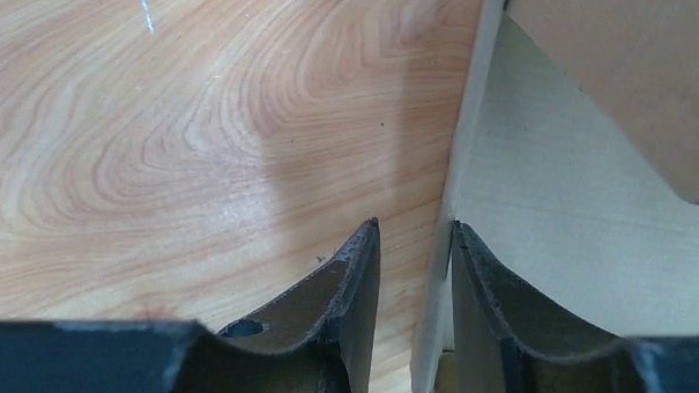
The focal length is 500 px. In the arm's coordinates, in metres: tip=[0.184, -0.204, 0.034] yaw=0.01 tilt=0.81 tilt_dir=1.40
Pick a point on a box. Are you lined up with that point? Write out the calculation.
Box: at (678, 128)
Spot straight below the gripper: (402, 218)
Offset right in the picture ≈ 0.040 m
Offset up in the picture ≈ 0.033 m
Picture right, in the arm's axes = (cos(yaw), sin(yaw)) = (cos(0.01), sin(0.01)) = (1.000, 0.010)
Picture up, in the arm's axes = (-sin(yaw), cos(yaw)) = (-0.010, 1.000)
Move = offset right · picture right + offset up · picture up = 0.040 · (1.000, 0.010) + 0.033 · (-0.010, 1.000) = (0.040, 0.033) m
New position = tip + move = (0.184, -0.204) + (0.040, 0.033) = (0.224, -0.171) m
Distance to move = √(0.040² + 0.033²) = 0.052 m
Lined up (within 0.02 m)? 0.052 ≥ 0.02, so no
